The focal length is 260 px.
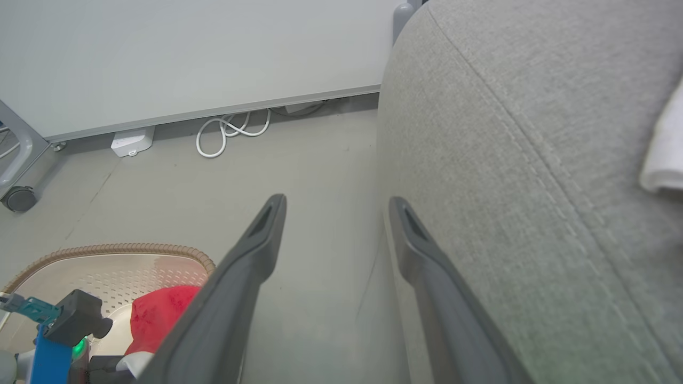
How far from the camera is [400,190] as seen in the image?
8.27 inches

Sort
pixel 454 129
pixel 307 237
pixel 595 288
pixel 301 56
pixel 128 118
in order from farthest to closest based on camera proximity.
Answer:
1. pixel 128 118
2. pixel 301 56
3. pixel 307 237
4. pixel 454 129
5. pixel 595 288

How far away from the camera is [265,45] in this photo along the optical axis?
20.78 inches

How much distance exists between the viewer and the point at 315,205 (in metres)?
0.516

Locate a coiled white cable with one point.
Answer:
[231,131]

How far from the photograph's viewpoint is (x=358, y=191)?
20.75 inches

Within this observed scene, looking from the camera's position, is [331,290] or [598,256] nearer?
[598,256]

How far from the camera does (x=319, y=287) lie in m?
0.415

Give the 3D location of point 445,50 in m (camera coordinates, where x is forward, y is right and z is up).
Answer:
(0.174, 0.073, 0.096)

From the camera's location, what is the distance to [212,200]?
1.813ft

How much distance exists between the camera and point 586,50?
0.369ft

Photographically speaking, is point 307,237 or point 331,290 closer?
point 331,290

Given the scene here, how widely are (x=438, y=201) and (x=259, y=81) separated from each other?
56.2cm

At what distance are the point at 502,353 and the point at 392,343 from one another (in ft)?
1.157

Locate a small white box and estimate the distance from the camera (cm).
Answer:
[132,141], 67.1 cm

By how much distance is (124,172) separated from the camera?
0.642 m

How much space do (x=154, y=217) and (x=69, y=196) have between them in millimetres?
284

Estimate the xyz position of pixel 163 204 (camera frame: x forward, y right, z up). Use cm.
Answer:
(56.0, -38.0, -3.0)

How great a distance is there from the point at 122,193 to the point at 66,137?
26.9 cm

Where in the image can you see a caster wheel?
(18, 199)
